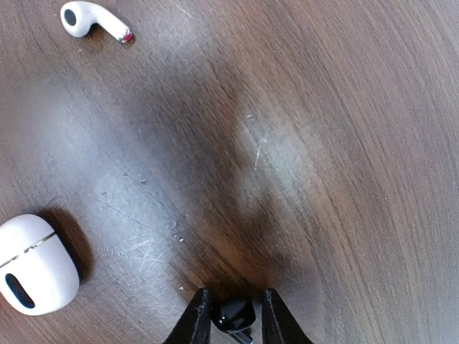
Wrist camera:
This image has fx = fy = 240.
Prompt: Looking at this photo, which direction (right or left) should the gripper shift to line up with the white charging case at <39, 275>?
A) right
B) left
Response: B) left

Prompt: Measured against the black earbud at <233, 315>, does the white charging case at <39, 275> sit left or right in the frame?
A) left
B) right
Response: A) left

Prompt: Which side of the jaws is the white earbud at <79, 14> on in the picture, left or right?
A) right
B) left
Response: B) left

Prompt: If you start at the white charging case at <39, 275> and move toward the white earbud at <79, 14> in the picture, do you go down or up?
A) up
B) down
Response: A) up

